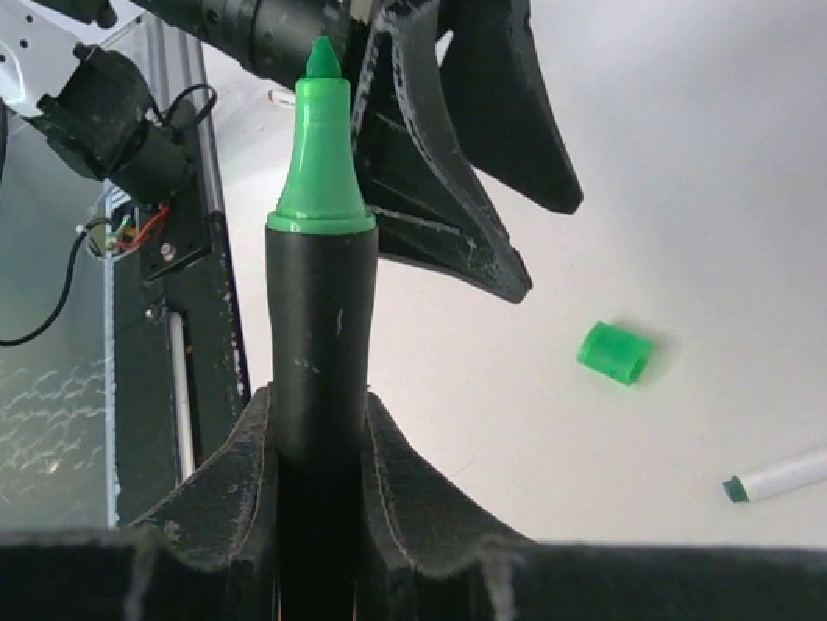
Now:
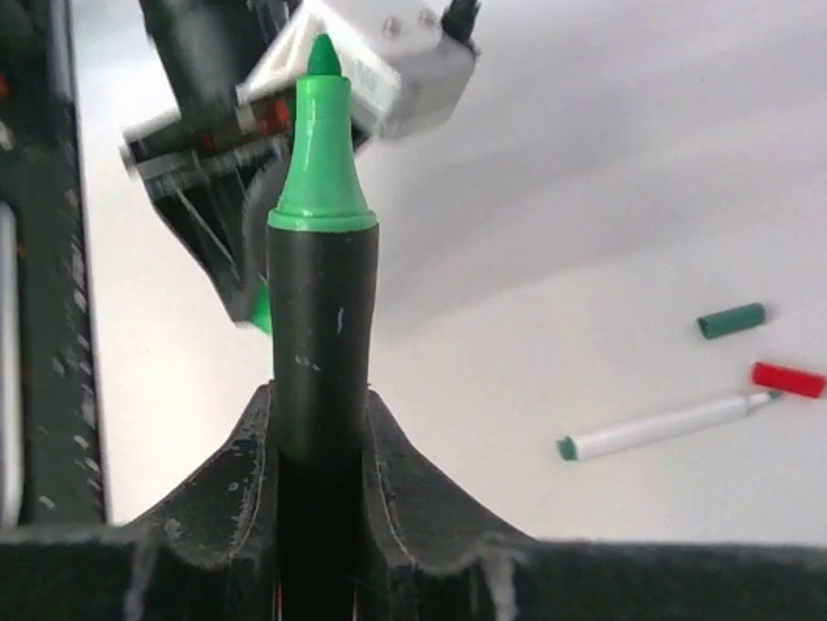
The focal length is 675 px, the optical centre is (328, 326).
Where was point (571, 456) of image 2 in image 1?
[742, 497]
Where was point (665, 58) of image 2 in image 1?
[797, 48]
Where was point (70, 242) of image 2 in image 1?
[230, 339]
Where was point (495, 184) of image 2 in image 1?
[619, 218]
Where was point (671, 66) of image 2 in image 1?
[806, 54]
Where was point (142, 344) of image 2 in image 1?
hidden
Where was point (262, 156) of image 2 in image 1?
hidden
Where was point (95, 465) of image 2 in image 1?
hidden
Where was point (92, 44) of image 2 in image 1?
[234, 161]
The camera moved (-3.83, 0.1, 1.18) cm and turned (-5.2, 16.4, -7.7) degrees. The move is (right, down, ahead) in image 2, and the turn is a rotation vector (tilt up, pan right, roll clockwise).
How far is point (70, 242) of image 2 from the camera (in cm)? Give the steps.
Match in image 1: (230, 339)
Lens distortion: small
Without the rotation = (230, 339) rotated by (5.2, -16.4, 7.7) degrees = (21, 247)
Parallax in x = 21 - 70 = -49 px
Pixels from centre = 21 - 328 = -307 px
Depth = (focal length · move right - pixels from centre · move ahead) / parallax = (675 · (-3.83) - (-307) · 1.18) / (-49) = (-2585.25 - (-362.26)) / (-49) = -2222.99 / (-49) = 45.4 cm
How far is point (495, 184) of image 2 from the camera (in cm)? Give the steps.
Match in image 1: (619, 218)
Lens distortion: small
Without the rotation = (619, 218) rotated by (5.2, -16.4, 7.7) degrees = (428, 190)
Parallax in x = 428 - 495 = -67 px
Pixels from centre = 428 - 328 = 100 px
Depth = (focal length · move right - pixels from centre · move ahead) / parallax = (675 · (-3.83) - 100 · 1.18) / (-67) = (-2585.25 - 118) / (-67) = -2703.25 / (-67) = 40.3 cm
